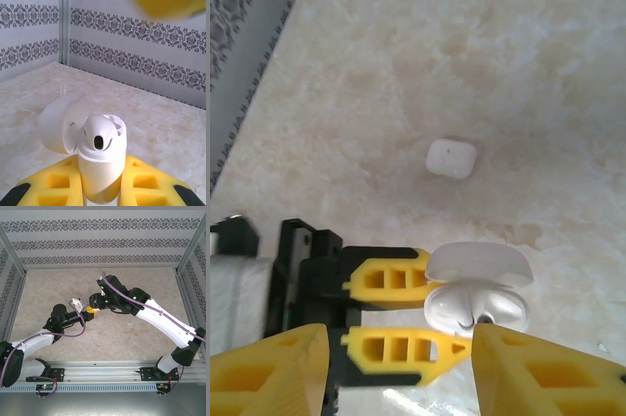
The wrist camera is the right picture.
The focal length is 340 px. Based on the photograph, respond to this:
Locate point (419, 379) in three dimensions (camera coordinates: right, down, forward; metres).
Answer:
(0.000, 0.076, 0.149)

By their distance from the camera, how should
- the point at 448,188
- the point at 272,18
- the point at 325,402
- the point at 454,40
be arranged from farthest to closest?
the point at 272,18 > the point at 454,40 > the point at 448,188 > the point at 325,402

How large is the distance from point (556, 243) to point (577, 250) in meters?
0.02

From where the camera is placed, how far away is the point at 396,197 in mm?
447

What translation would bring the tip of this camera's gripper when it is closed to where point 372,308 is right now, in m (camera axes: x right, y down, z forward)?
(-0.021, 0.019, 0.095)

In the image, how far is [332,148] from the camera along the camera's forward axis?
50.6 cm

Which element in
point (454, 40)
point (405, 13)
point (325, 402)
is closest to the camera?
point (325, 402)

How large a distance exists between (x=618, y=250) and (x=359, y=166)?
327 millimetres

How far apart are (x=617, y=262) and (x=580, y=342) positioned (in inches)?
3.41

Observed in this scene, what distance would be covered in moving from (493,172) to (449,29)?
0.23 m

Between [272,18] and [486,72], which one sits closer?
[486,72]

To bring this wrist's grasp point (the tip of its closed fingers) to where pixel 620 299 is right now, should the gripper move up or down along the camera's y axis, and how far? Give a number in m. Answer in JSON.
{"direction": "down", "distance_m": 0.051}

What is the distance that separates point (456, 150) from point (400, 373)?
0.30 meters

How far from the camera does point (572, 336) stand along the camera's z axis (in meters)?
0.34

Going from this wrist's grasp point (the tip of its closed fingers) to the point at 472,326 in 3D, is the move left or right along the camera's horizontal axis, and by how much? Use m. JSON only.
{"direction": "right", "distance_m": 0.028}

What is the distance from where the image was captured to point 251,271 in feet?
0.34

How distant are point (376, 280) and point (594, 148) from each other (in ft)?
1.02

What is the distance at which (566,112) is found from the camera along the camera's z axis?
0.40m

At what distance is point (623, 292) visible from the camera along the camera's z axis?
0.33 meters

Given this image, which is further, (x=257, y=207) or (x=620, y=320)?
(x=257, y=207)

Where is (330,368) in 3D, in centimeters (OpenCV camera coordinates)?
(-3.9, 7.1, 14.8)

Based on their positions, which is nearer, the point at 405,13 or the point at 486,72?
the point at 486,72

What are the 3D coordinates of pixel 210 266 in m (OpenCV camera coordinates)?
(-0.066, 0.019, 0.103)

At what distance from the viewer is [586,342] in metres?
0.33

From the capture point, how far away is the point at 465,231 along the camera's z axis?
15.88 inches

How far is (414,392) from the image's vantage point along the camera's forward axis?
14.86 inches

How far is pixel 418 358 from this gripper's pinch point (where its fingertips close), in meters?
0.07
